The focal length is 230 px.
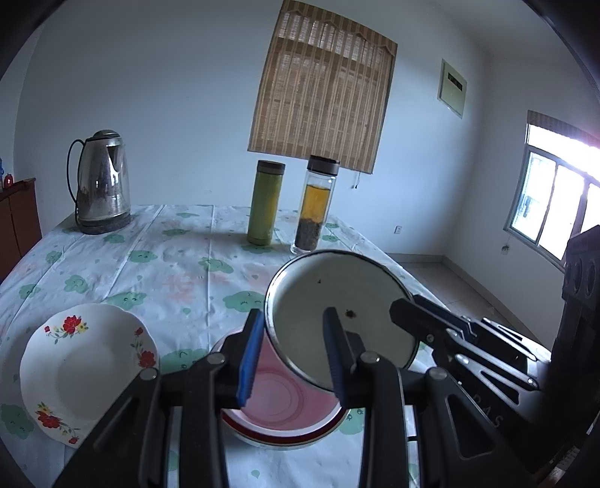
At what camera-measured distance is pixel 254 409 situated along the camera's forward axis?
6.61 inches

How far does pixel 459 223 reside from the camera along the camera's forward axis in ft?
8.78

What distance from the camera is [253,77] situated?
1.33 meters

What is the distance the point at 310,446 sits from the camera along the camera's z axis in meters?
0.16

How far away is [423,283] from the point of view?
2.22 meters

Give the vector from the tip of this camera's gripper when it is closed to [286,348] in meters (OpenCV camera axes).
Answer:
(-0.004, 0.025, 0.009)

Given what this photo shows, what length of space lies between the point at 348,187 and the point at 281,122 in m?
0.85

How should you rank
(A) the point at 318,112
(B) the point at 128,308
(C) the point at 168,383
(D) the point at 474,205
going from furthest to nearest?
(D) the point at 474,205 → (A) the point at 318,112 → (B) the point at 128,308 → (C) the point at 168,383

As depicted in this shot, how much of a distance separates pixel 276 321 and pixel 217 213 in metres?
0.57

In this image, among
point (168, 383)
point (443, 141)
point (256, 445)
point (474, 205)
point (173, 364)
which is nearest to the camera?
point (168, 383)

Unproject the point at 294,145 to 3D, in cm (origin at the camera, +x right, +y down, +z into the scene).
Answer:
(1.3, -91.6, 173.6)

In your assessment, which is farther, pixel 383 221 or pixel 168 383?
pixel 383 221

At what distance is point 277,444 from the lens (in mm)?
117

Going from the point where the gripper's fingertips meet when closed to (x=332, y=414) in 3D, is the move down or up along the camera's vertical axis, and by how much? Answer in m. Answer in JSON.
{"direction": "down", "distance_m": 0.086}

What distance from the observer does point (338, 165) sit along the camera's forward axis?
429 mm

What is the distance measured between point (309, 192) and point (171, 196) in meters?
1.57

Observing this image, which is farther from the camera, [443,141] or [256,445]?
[443,141]

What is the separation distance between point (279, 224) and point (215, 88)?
1417mm

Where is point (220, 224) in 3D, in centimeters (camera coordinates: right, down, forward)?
(-19.3, -8.4, 58.1)

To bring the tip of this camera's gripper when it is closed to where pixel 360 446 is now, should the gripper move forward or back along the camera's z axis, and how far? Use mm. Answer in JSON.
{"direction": "forward", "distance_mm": 34}

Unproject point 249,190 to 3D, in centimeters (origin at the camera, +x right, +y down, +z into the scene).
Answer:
(-35.2, -53.2, 178.5)

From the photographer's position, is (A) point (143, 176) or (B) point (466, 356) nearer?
(B) point (466, 356)

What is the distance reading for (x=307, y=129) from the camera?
1691 mm

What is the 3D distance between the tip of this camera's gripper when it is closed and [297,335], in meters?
0.03

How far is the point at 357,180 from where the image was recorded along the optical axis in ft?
6.62

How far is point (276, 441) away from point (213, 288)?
26.7 cm

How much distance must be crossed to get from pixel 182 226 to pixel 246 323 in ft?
1.64
